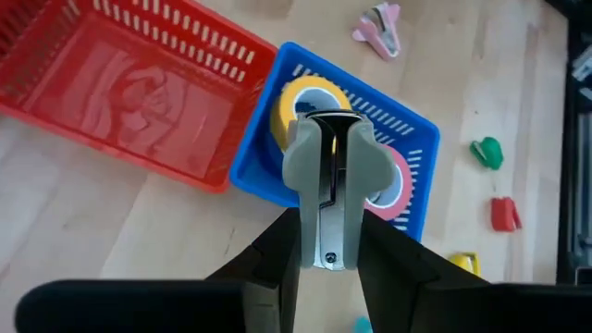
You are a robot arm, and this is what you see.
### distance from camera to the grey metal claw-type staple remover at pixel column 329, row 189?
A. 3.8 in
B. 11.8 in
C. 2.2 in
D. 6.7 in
A.

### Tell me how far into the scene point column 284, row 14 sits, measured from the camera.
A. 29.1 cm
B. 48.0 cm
A.

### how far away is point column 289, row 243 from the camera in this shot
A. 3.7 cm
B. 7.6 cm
B.

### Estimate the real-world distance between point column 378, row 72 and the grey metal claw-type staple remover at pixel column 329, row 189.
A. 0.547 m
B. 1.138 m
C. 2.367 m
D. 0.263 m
D.

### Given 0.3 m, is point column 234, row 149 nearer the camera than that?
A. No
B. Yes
B.

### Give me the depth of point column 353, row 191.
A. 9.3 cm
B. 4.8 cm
A.

